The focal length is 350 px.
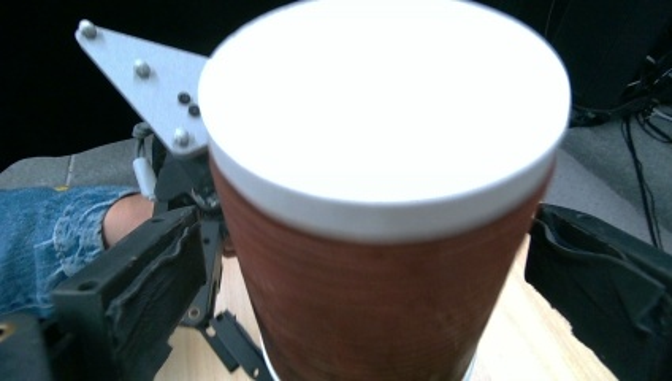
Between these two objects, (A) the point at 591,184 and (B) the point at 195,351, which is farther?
(A) the point at 591,184

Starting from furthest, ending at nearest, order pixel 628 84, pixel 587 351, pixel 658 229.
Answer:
pixel 628 84, pixel 658 229, pixel 587 351

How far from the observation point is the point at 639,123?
61.88 inches

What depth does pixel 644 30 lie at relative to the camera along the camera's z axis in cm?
126.5

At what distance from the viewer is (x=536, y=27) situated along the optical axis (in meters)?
1.454

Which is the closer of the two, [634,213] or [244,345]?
[244,345]

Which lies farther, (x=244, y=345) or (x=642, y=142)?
(x=642, y=142)

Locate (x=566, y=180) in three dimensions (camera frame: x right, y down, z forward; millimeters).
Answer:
(927, -40, 1372)

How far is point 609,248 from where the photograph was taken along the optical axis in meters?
0.068

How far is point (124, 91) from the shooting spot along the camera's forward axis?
0.131 meters

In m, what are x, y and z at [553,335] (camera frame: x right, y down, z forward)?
(0.246, 0.164, 0.385)

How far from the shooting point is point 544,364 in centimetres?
36.8

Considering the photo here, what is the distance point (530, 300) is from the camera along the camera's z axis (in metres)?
0.411

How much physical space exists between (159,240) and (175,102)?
0.084 meters

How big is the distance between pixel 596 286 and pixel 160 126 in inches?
5.58

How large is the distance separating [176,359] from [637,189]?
167.4 cm

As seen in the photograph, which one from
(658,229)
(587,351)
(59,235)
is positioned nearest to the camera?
(59,235)

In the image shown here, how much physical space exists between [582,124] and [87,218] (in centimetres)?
191.0

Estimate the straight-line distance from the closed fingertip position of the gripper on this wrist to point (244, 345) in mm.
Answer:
83

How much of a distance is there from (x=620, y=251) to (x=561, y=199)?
1481mm

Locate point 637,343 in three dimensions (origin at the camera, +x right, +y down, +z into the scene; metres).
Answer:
(0.055, 0.028, 0.063)

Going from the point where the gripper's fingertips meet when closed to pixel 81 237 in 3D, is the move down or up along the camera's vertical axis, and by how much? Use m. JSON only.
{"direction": "down", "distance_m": 0.027}

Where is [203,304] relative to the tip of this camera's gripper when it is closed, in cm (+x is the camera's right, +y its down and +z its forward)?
(-6.8, 4.5, 4.3)

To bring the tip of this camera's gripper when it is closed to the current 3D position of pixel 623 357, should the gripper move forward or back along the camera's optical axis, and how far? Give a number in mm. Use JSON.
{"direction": "back", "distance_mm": 47}

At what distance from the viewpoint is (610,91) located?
145.4 centimetres

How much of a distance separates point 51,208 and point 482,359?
0.430 m

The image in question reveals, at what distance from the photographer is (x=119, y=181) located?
1486 millimetres
